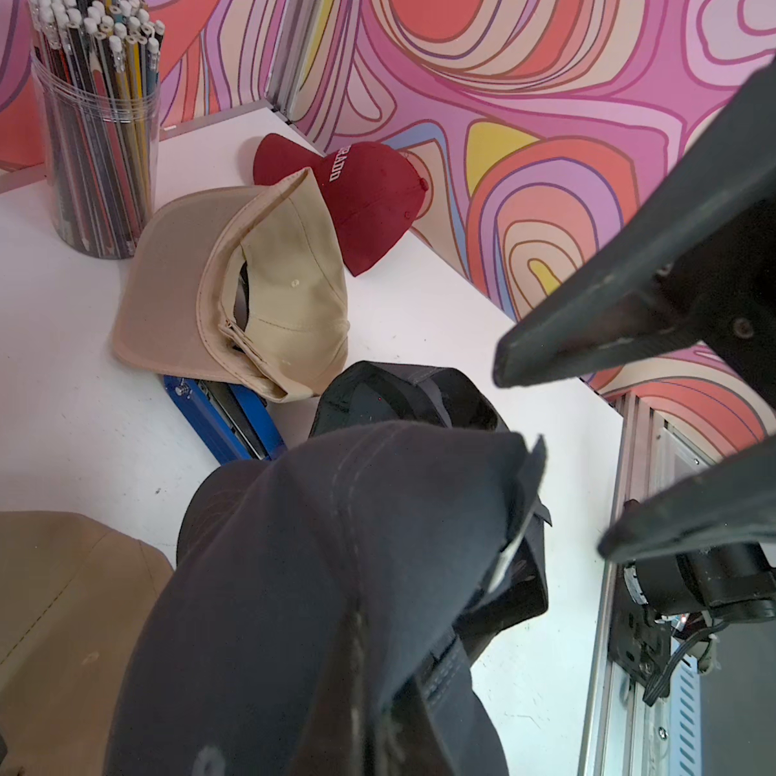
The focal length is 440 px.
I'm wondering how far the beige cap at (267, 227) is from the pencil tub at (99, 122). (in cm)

14.1 centimeters

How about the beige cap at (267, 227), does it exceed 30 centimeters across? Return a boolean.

False

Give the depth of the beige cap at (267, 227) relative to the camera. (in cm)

40.0 centimeters

